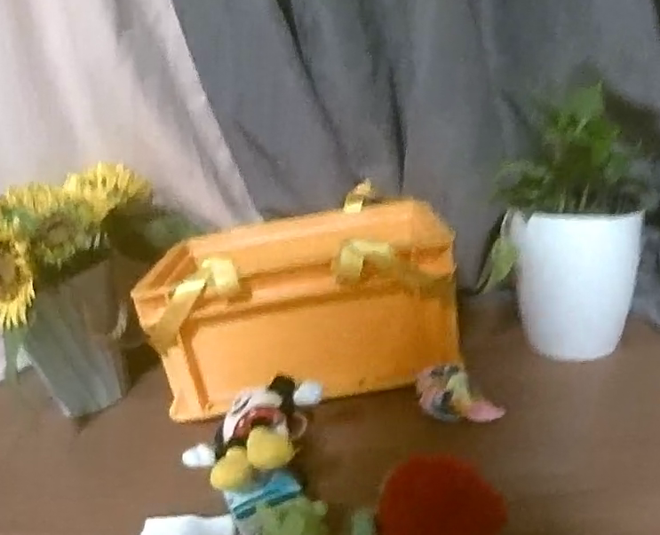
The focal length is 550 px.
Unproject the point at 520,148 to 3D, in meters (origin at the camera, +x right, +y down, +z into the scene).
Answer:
(0.227, -0.156, 0.643)

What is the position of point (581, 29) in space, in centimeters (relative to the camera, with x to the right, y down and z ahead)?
(24.7, -26.7, 49.9)

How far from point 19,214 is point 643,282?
67.8 cm

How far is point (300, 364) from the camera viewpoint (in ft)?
1.645

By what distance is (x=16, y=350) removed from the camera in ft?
1.481

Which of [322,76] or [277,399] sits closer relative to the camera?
[277,399]

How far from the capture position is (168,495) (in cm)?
41.6

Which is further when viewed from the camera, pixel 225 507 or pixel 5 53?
pixel 5 53

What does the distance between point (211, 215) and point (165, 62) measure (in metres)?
0.213

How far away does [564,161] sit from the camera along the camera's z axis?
46.0 centimetres

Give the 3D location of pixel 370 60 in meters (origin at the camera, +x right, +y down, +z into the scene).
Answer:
(0.040, -0.242, 0.602)

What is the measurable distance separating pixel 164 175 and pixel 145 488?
370 millimetres

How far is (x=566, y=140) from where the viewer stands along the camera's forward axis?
45.5cm

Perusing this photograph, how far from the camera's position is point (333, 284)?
1.537 feet

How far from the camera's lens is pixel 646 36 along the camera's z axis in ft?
1.521

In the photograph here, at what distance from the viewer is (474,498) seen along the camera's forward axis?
11.03 inches

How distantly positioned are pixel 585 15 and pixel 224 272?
1.447 feet

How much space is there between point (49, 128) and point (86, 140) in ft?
0.182

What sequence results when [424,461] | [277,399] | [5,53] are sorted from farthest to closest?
1. [5,53]
2. [277,399]
3. [424,461]

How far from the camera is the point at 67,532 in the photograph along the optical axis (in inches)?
15.26

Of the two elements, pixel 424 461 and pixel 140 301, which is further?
pixel 140 301

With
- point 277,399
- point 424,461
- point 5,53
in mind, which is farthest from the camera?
point 5,53

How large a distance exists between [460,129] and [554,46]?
14.3 centimetres
